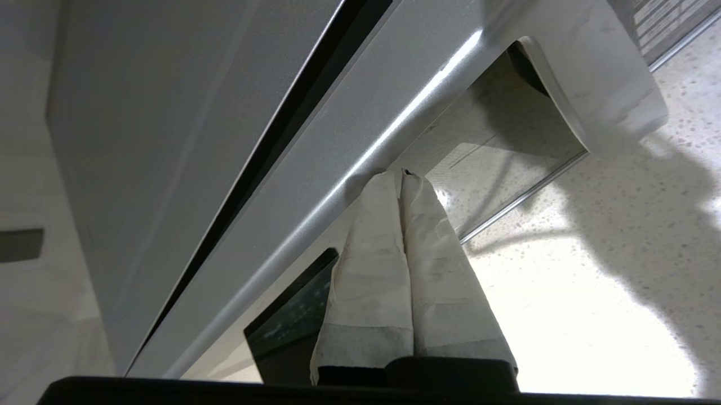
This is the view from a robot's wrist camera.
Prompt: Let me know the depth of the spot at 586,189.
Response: 314 mm

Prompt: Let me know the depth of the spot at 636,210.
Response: 292 mm

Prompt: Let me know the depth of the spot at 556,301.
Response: 334 mm

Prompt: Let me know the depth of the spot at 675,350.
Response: 280 mm

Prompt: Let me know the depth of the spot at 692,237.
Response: 270 mm

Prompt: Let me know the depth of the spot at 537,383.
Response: 352 mm

